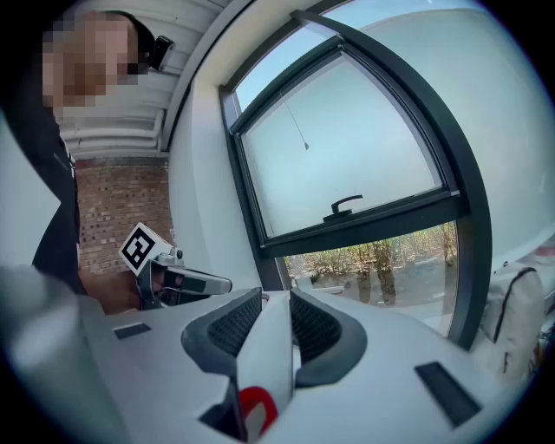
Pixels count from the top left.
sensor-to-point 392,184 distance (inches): 14.5
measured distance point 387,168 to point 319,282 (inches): 23.8
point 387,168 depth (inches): 14.6
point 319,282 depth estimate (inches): 25.2
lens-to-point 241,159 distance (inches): 29.5
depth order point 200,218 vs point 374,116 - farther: point 200,218
